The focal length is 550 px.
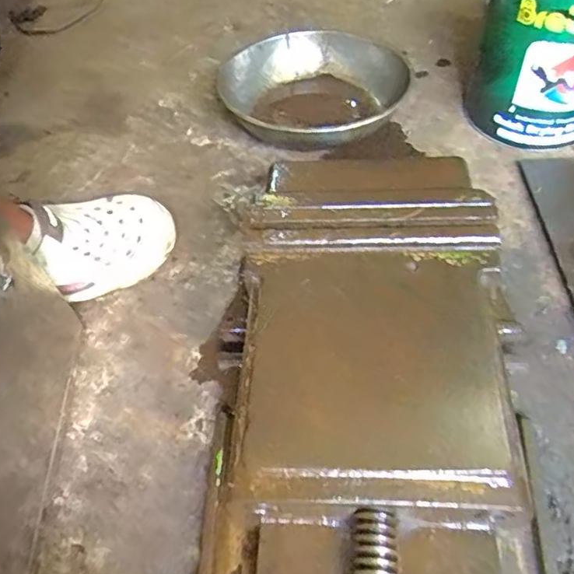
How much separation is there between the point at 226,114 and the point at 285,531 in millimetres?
559

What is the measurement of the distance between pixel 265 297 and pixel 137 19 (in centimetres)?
83.9

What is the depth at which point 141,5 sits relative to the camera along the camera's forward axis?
1.050 metres

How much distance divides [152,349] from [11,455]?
16.5 cm

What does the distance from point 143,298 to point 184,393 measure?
0.418ft

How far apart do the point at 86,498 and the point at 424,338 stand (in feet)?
1.019

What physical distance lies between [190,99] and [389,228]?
1.619 ft

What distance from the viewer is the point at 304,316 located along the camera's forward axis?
40.7cm

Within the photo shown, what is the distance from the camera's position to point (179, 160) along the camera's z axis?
2.394 feet

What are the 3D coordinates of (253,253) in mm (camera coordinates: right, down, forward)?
(-26, -27, 436)

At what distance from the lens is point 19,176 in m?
0.738

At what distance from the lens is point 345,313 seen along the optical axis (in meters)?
0.408

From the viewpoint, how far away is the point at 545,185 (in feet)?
1.966

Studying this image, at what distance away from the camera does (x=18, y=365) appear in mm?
447

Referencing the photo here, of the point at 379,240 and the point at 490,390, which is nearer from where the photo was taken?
the point at 490,390

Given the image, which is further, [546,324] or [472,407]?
[546,324]

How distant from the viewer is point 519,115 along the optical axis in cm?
62.4

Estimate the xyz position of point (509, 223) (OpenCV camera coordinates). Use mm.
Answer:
(244, -70, 593)

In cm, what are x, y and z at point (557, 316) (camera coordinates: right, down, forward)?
(26.0, 2.8, 52.6)

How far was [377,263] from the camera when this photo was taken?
42.2cm

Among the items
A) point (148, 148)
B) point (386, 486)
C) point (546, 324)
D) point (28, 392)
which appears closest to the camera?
point (386, 486)

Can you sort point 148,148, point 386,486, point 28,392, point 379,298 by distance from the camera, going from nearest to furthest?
point 386,486, point 379,298, point 28,392, point 148,148

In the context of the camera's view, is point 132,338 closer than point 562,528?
No
